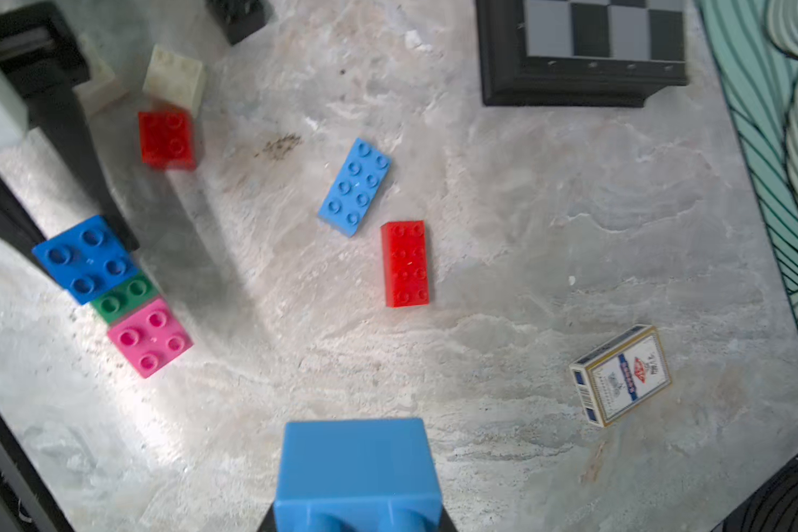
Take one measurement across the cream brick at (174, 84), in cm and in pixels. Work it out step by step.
Actual span ≈ 3.2 cm
Opposite edges: (167, 103), (185, 56)
Apparent span = √((185 - 167)² + (103 - 56)²) = 50 px
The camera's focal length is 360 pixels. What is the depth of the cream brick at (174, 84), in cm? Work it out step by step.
Distance = focal length × actual span / apparent span = 360 × 3.2 / 50 = 23.0 cm
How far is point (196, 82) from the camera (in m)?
0.25
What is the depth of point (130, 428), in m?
0.27
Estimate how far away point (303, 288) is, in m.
0.29
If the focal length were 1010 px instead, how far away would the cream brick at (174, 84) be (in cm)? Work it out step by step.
Distance = focal length × actual span / apparent span = 1010 × 3.2 / 50 = 64.6 cm
